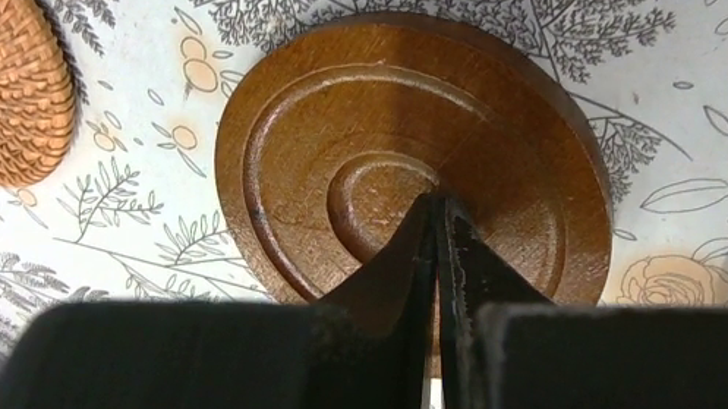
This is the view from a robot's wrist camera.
* **the dark wooden coaster at x=383, y=109 left/right of gripper:** left
* **end effector tip to the woven coaster at x=21, y=101 distance:** 13.7 centimeters
* **jaw tips to the dark wooden coaster at x=383, y=109 forward along the gripper's pointing direction:** 1.1 centimeters
